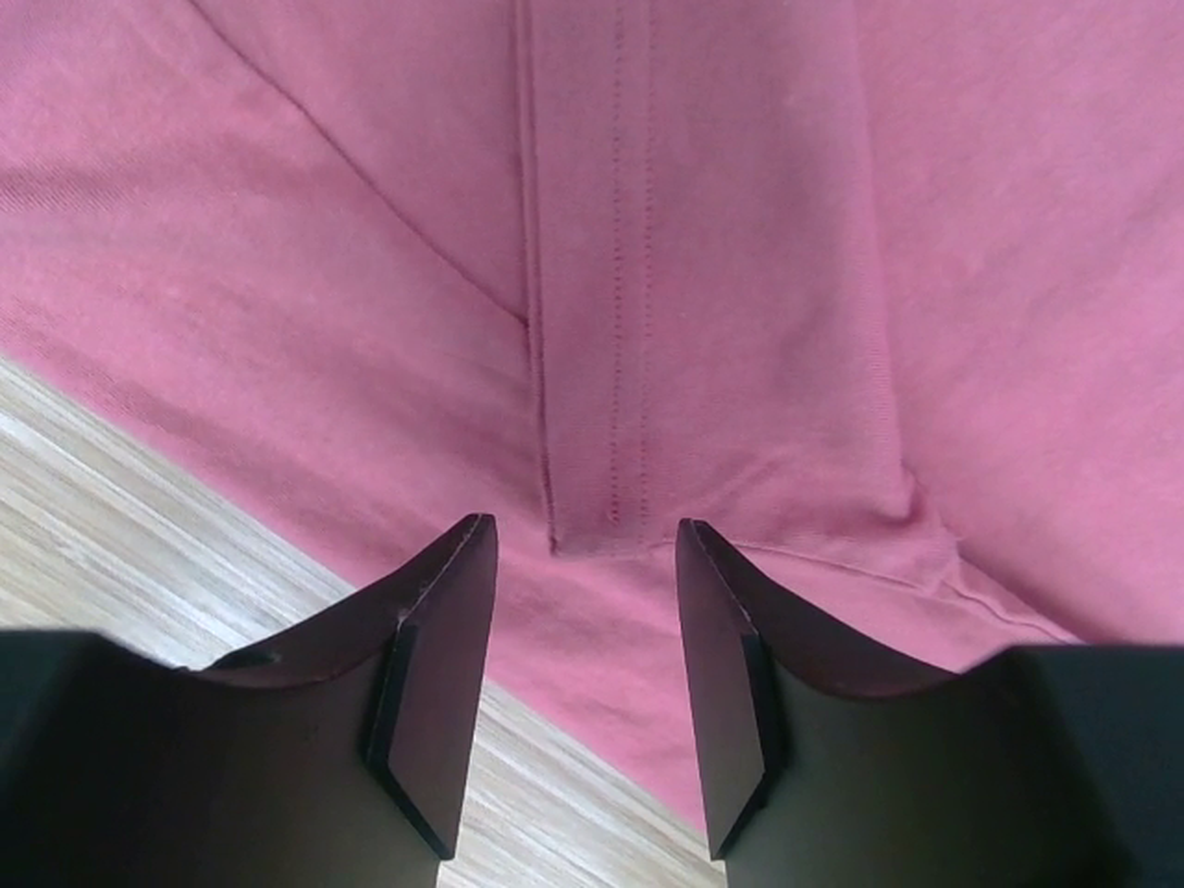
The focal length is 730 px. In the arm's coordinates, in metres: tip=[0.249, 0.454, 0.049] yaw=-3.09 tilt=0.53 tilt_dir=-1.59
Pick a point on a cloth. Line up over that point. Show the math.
Cloth: at (816, 278)
Spot straight below the gripper: (579, 488)
Gap right in the image ~ 0.052 m
Gap up in the image ~ 0.048 m
Image right, in the arm's axes = (cos(yaw), sin(yaw)) = (cos(-3.09), sin(-3.09)) = (-0.999, -0.052)
Image up, in the arm's axes = (-sin(yaw), cos(yaw)) = (0.052, -0.999)
Move = gap right * image right + gap up * image up = 0.052 * (-0.999, -0.052) + 0.048 * (0.052, -0.999) = (-0.049, -0.051) m
Target = tip + move = (0.249, 0.454) + (-0.049, -0.051) = (0.200, 0.403) m
Length of the move = sqrt((-0.049)**2 + (-0.051)**2) = 0.071 m
Lined up already (within 0.02 m)? 0.071 >= 0.02, so no
